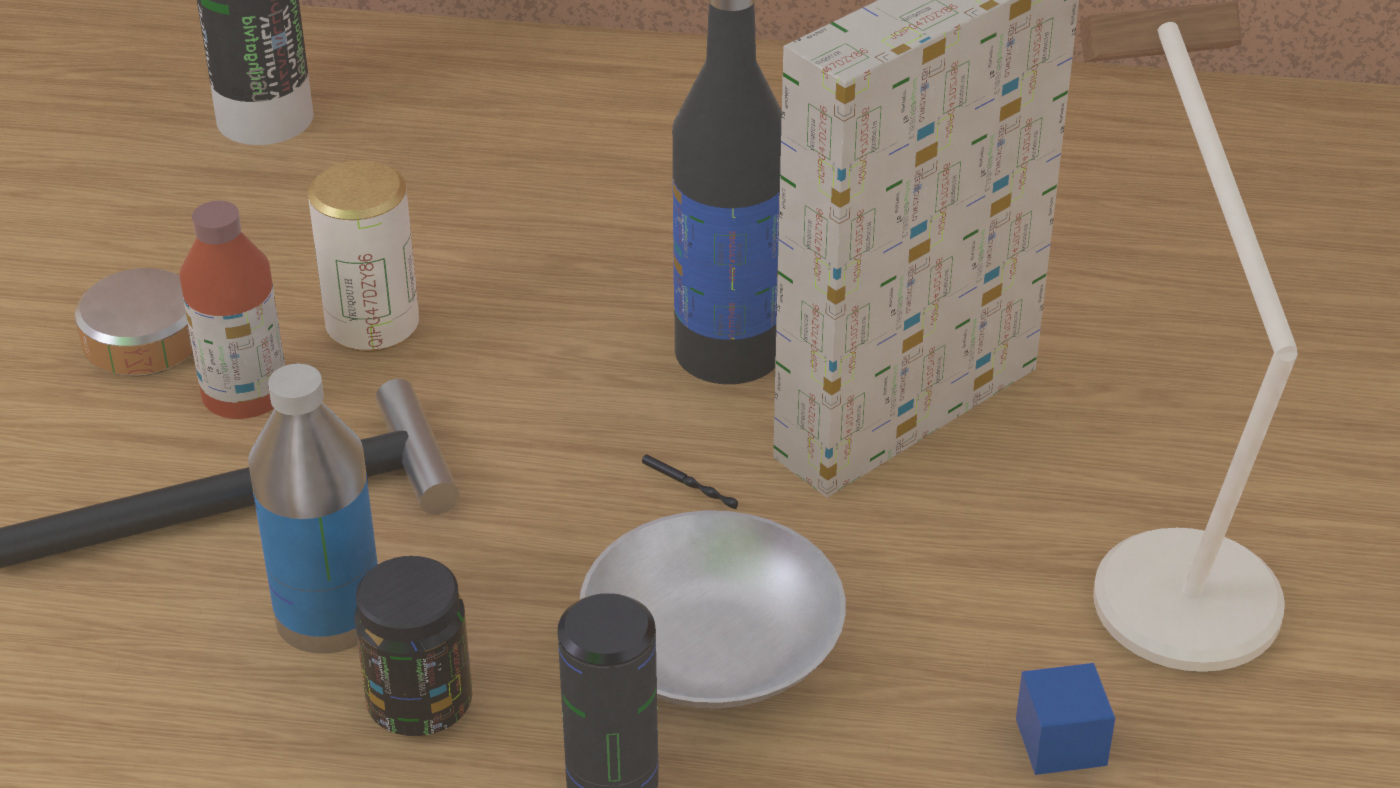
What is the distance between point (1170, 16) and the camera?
4.591 feet

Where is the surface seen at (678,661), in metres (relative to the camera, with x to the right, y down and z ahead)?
(-0.013, 0.162, 1.449)

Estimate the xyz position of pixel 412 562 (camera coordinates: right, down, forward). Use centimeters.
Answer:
(-16.6, 9.7, 138.3)

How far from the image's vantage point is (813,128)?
54.92 inches

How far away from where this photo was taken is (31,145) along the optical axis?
1867 millimetres

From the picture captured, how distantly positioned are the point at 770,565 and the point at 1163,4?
26.54 inches

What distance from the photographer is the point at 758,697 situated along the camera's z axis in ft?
4.540

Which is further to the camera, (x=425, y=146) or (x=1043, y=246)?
(x=425, y=146)

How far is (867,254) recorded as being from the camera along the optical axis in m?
1.453

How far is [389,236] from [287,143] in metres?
0.290

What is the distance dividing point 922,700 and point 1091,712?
111 millimetres

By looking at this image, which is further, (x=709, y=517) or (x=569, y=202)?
(x=569, y=202)

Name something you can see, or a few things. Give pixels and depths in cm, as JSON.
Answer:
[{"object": "bottle", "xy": [311, 513], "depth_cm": 138.3}]

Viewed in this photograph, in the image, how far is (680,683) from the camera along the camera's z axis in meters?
1.435

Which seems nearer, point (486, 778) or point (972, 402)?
point (486, 778)

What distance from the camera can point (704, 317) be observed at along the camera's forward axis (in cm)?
161.6

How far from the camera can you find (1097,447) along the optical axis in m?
1.600

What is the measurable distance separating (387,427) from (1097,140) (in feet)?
2.053
